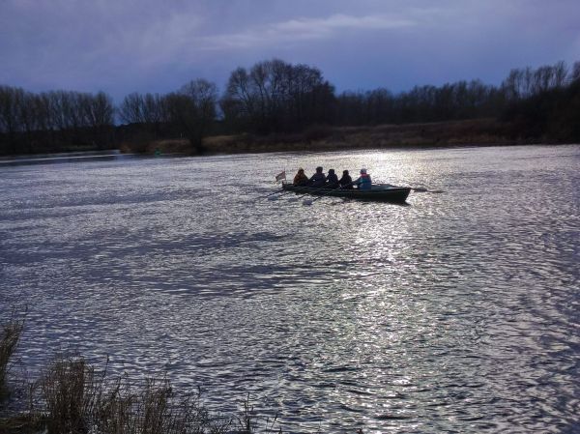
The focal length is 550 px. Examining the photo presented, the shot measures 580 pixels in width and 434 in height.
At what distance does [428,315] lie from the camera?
724cm

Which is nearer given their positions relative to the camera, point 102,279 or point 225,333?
point 225,333

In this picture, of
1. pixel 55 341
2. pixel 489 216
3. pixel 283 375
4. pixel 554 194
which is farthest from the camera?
pixel 554 194

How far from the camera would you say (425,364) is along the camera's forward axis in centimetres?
588

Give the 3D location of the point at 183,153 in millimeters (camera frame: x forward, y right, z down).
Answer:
(60312, -11693, -6984)

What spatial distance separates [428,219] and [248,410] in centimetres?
979

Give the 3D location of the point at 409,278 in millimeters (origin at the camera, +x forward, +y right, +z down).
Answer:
(8875, 1923, 997)

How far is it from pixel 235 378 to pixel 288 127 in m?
63.7

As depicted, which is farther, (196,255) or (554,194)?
(554,194)

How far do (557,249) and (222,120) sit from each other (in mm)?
65233

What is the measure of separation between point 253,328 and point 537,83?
232 feet

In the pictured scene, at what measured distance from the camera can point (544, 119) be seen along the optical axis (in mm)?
46875

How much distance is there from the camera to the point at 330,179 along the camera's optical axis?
774 inches

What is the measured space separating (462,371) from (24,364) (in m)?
4.83

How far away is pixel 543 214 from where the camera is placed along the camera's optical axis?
44.9 feet

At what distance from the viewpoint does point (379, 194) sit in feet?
56.3

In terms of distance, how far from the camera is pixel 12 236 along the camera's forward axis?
1448 cm

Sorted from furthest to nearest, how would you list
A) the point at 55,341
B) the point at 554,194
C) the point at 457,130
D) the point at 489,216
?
the point at 457,130 → the point at 554,194 → the point at 489,216 → the point at 55,341

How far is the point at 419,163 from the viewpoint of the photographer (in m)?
30.8

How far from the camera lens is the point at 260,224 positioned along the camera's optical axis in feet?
47.2

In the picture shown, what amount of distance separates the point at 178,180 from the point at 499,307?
904 inches

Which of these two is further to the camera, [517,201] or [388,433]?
[517,201]

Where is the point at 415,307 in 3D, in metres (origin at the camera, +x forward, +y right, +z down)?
(7.54, 1.71, 1.24)
